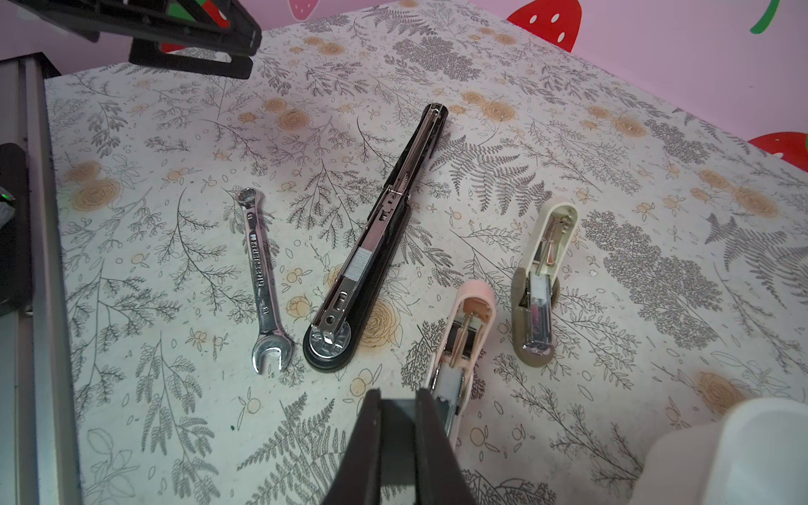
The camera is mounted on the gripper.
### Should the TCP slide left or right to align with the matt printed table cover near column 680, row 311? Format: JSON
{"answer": "right"}

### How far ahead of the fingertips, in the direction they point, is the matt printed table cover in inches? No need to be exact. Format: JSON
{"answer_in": 5}

